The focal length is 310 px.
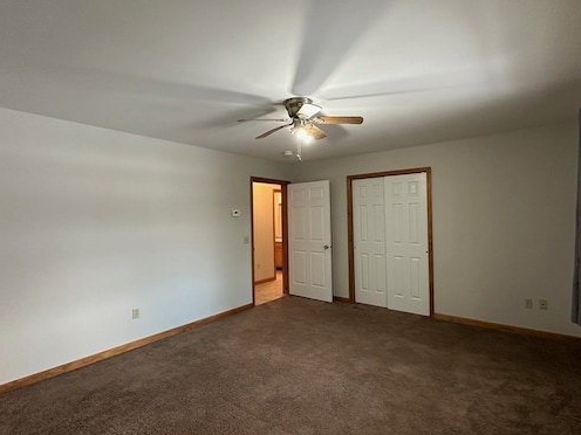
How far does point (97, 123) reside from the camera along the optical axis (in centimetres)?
309

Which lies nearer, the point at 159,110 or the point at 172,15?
the point at 172,15

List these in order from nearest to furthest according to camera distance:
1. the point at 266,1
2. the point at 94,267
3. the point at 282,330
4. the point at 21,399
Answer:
the point at 266,1, the point at 21,399, the point at 94,267, the point at 282,330

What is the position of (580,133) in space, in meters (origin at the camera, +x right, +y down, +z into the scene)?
(2.10, -0.61, 2.23)

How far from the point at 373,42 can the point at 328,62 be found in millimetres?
307

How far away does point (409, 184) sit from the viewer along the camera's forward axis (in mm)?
4404

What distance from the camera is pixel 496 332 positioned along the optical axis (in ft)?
11.9

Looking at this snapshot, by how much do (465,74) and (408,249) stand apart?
110 inches

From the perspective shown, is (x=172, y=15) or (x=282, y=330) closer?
(x=172, y=15)

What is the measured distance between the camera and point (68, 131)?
9.92 feet

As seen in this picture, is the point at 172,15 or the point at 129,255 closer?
the point at 172,15

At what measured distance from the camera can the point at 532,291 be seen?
352 centimetres

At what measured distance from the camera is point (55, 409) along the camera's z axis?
237cm

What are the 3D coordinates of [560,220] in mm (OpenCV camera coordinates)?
(2937, 27, 3357)

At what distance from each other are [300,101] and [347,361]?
242cm

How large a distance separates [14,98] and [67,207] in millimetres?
1027

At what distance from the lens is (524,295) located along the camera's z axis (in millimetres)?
3573

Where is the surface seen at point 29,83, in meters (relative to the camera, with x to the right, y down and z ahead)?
(-1.80, -0.93, 2.15)

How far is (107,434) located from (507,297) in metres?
4.13

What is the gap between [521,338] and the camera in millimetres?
3427

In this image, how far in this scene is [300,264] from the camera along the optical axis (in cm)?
547

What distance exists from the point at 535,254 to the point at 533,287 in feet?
1.22

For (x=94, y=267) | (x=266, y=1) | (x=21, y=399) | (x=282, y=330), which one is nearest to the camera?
(x=266, y=1)
